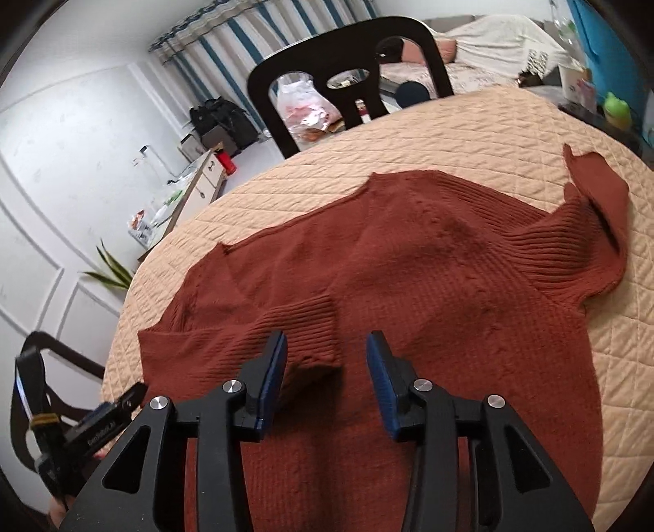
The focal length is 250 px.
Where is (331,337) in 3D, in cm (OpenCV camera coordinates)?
(0.4, 3.7, 14.8)

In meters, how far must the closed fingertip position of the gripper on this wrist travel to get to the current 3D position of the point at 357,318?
0.032

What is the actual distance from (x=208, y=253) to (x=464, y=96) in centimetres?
49.1

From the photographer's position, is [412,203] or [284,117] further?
[284,117]

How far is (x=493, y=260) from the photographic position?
133 millimetres

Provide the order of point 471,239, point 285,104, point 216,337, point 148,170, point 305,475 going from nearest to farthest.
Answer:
1. point 305,475
2. point 471,239
3. point 216,337
4. point 285,104
5. point 148,170

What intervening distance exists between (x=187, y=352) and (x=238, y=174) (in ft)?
9.401

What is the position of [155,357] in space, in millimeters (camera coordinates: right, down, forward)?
(-170, 81, 201)

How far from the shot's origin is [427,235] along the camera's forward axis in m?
0.169

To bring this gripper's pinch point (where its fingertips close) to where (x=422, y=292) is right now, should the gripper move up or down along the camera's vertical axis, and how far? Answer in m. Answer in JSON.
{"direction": "up", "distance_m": 0.026}

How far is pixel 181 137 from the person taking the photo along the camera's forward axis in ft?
8.037

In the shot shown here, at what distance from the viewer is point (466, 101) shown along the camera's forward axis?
0.989 feet

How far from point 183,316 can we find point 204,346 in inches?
2.56

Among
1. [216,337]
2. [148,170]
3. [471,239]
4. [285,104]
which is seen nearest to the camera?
[471,239]

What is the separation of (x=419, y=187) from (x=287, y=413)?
0.668 ft

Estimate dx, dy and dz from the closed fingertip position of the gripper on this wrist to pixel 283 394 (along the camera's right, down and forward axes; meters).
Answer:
(-0.025, 0.032, 0.003)

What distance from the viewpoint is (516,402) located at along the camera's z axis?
8.9 cm

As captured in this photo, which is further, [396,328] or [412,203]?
[412,203]

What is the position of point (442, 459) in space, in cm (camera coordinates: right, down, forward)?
(2.9, 4.5, 4.5)

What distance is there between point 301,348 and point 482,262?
125 millimetres

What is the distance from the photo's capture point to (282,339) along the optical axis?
11.0cm

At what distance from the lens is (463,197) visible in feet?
0.579

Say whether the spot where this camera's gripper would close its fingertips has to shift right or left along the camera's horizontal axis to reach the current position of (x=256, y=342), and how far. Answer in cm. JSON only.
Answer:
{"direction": "left", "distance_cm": 4.5}

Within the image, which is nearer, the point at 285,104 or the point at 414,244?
the point at 414,244

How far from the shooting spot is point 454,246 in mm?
155

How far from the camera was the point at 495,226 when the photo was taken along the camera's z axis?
0.150 meters

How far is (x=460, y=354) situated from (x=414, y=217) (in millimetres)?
111
